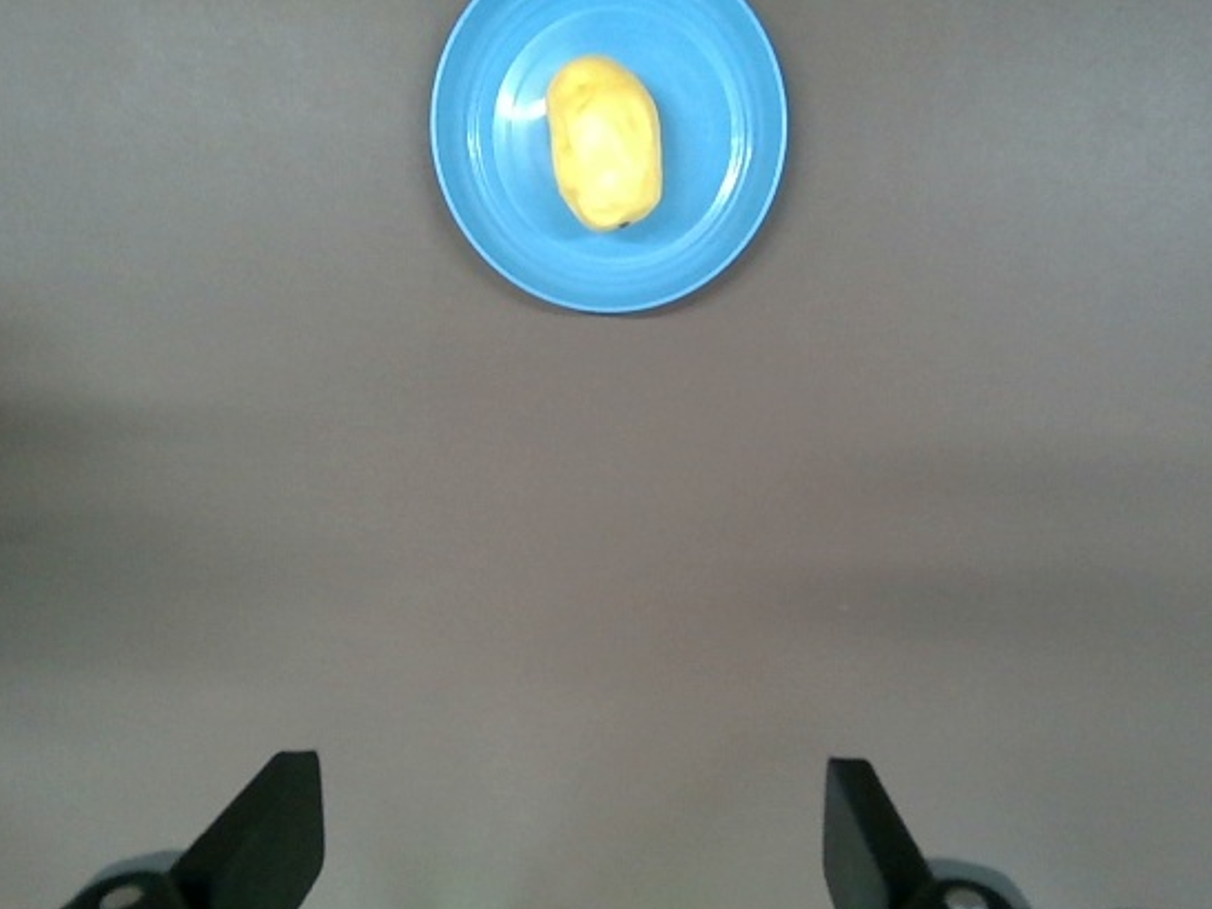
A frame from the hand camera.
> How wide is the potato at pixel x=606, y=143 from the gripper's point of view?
Approximately 5.7 centimeters.
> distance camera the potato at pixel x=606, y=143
Estimated at 45.1 centimeters.
